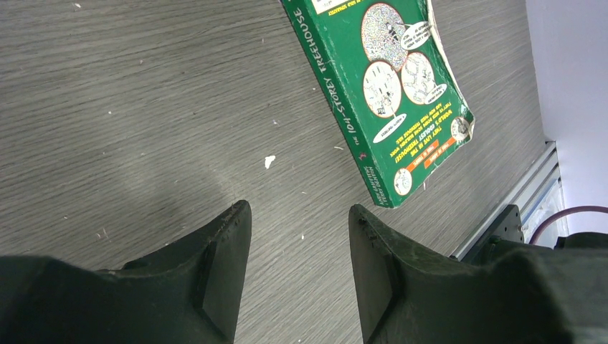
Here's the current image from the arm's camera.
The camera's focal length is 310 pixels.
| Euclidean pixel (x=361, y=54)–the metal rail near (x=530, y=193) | 42.4 cm |
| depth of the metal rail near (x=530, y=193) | 48.5 cm |
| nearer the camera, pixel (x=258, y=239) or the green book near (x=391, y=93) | pixel (x=258, y=239) |
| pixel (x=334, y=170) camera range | 24.8 cm |
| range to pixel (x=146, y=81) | 16.9 cm |
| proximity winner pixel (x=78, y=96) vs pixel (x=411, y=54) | pixel (x=78, y=96) |
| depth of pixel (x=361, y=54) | 23.1 cm |
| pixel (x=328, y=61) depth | 21.8 cm |
